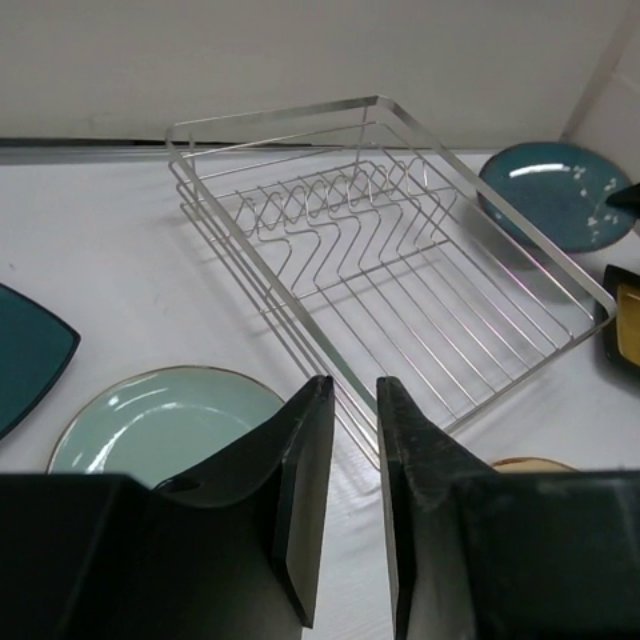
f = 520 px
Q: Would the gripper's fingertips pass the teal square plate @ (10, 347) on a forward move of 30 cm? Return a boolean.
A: True
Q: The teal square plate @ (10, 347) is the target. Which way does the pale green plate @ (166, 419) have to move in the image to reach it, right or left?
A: Left.
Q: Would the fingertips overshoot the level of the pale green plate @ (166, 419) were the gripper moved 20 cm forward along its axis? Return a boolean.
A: True
